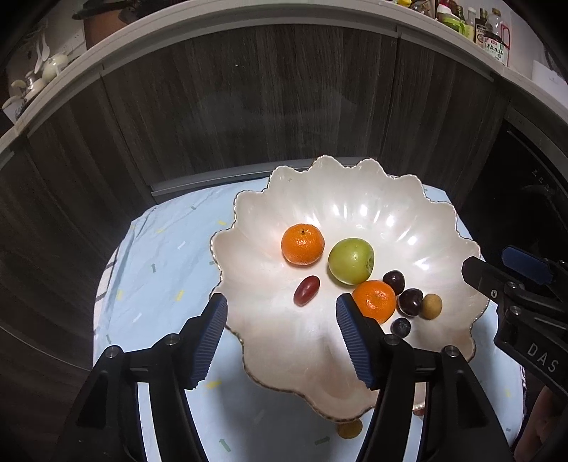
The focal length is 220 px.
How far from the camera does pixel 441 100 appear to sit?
1.113 feet

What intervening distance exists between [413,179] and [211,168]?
41.7 cm

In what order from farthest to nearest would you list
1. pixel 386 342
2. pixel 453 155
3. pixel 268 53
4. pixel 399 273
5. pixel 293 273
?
pixel 453 155 → pixel 268 53 → pixel 293 273 → pixel 399 273 → pixel 386 342

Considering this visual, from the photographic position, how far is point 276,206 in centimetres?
26.1

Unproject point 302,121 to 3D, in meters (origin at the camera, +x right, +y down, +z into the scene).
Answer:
(0.044, -0.249, 0.405)

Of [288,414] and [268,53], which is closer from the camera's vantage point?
[288,414]

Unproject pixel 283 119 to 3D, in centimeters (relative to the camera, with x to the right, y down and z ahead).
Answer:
(0.5, -24.9, 39.9)

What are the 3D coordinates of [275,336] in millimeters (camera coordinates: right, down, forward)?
(-5, 88, 189)

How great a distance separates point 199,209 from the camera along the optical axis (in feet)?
1.062

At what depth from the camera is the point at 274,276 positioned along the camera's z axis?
24.0 centimetres

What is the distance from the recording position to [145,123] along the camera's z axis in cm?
34.5

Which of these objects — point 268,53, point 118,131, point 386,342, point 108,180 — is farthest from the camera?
point 108,180

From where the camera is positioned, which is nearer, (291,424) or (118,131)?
(291,424)

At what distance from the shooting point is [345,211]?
0.924ft

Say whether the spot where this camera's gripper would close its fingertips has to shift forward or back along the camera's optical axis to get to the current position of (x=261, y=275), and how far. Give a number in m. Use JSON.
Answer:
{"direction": "forward", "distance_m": 0.101}

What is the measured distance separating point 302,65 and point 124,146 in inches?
16.47

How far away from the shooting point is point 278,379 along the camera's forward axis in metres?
0.136

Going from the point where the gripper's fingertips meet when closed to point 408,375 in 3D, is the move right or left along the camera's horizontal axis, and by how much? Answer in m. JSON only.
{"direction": "right", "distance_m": 0.043}

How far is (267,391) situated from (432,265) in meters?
0.237

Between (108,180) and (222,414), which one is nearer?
(222,414)

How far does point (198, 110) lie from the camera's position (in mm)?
353

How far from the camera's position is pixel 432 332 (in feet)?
0.571

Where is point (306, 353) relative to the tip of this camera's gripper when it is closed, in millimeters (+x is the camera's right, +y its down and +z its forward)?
(25, 70, 55)

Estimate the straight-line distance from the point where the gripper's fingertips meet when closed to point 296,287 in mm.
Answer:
107

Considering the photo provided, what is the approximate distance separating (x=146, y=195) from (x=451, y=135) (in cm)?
85.8

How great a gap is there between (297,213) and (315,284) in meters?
0.097

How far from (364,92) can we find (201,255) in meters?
0.437
